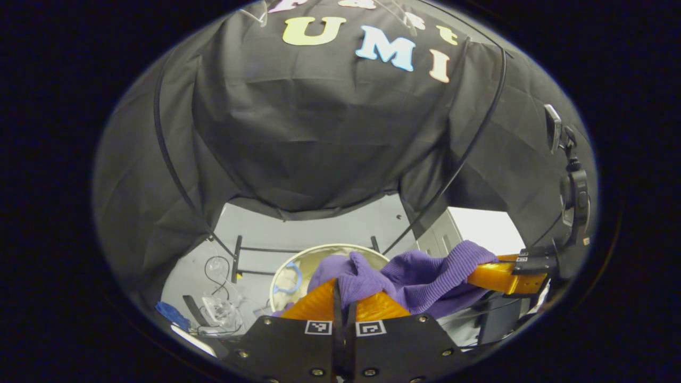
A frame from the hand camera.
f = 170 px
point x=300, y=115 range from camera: 73cm
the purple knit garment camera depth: 18cm
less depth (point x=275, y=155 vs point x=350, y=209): point x=275, y=155
